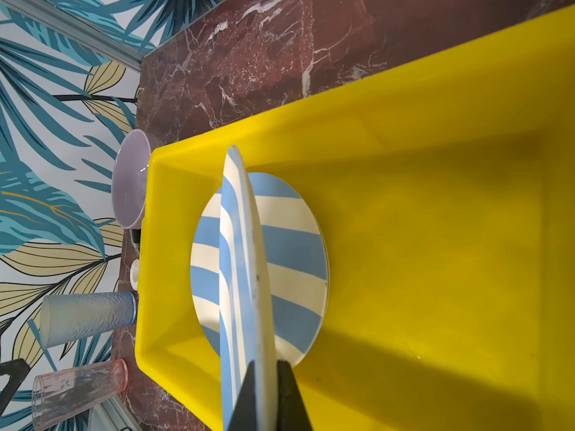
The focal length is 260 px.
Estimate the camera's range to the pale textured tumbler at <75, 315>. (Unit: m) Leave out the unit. 0.454
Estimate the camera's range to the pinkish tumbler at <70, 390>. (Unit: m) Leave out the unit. 0.468
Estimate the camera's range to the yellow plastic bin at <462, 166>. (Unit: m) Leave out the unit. 0.193
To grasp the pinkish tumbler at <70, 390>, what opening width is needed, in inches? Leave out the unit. 3.1
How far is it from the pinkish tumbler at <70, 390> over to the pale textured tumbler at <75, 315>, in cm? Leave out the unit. 13.4
